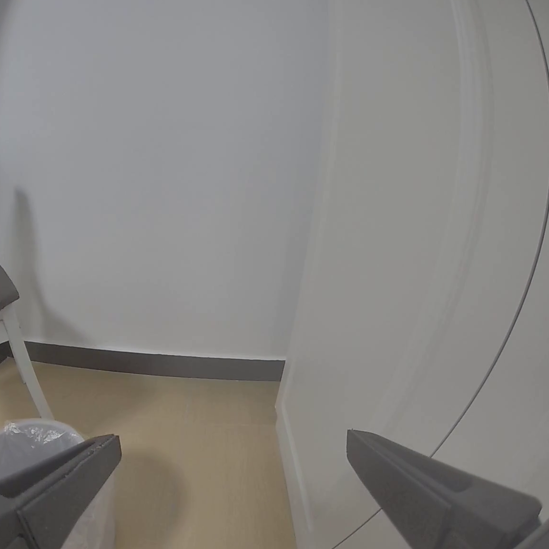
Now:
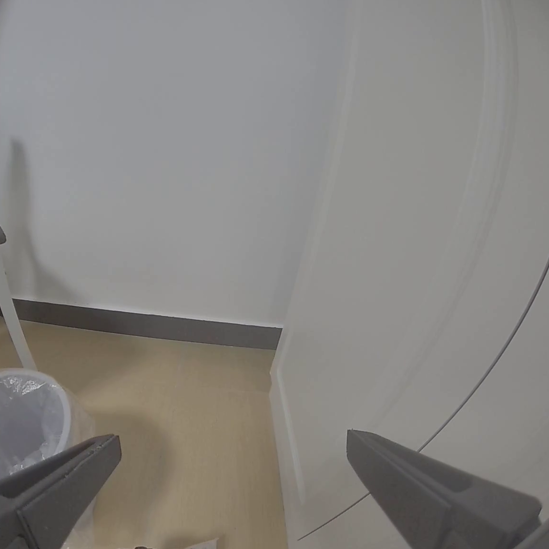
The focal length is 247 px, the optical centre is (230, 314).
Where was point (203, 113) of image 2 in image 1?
[197, 162]
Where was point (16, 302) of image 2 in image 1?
[27, 345]
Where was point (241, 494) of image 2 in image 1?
[253, 525]
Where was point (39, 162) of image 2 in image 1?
[43, 211]
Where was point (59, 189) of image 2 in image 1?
[64, 237]
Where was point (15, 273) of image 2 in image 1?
[25, 318]
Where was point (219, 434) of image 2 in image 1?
[230, 469]
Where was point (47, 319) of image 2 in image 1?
[56, 359]
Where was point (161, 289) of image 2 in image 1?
[166, 330]
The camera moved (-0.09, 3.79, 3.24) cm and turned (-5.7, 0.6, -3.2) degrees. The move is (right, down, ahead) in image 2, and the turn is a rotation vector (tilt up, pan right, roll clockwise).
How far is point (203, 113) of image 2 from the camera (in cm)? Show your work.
Same point in image 1: (197, 162)
Lens distortion: too large to triangulate
Depth ≈ 49.4 cm
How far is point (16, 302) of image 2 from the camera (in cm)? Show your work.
Same point in image 1: (27, 345)
Lens distortion: too large to triangulate
Depth ≈ 74.8 cm
